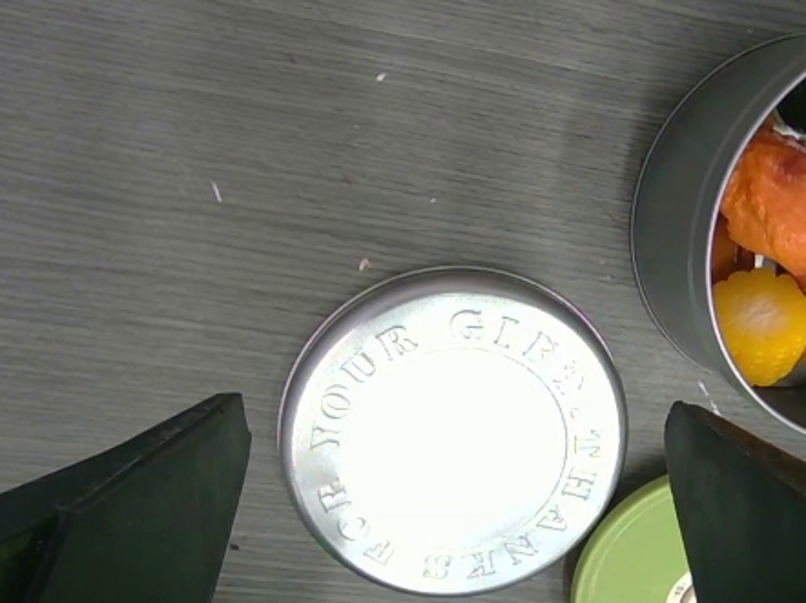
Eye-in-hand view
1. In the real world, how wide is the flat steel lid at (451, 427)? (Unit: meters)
0.131 m
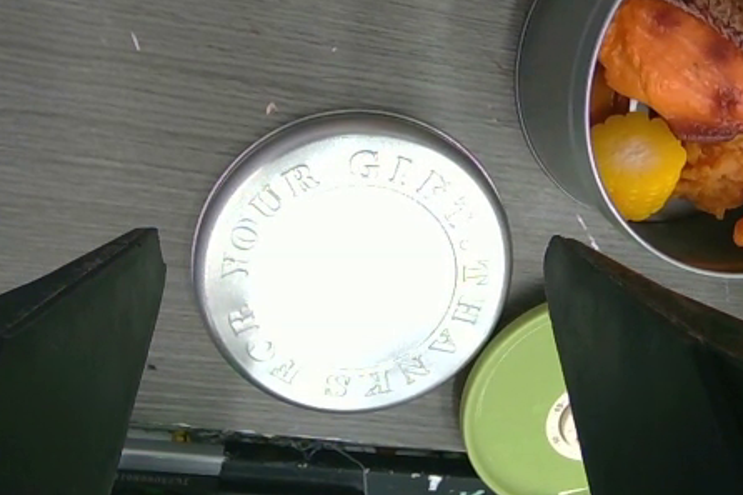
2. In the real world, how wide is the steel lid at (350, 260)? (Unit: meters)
0.131 m
